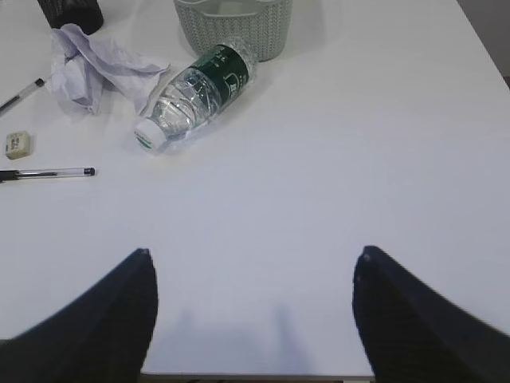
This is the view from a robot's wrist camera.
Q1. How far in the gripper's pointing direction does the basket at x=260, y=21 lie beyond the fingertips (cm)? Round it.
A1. 41 centimetres.

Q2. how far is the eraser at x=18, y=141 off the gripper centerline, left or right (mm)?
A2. 261 millimetres to the left.

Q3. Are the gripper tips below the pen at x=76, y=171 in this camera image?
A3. Yes.

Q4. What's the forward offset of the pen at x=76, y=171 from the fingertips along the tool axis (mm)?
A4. 301 millimetres.

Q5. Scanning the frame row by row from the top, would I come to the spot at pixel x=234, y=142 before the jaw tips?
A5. Yes.

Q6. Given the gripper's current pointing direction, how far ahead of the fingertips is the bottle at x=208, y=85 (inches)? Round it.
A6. 13 inches.

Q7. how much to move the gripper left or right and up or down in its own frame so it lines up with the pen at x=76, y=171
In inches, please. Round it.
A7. 7 inches to the left / 4 inches down.

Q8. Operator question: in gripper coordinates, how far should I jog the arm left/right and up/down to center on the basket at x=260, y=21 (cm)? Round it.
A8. 2 centimetres to the right / 5 centimetres up.

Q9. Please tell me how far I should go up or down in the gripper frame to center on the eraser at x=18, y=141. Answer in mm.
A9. 76 millimetres down.

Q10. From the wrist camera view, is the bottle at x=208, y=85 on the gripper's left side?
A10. Yes.

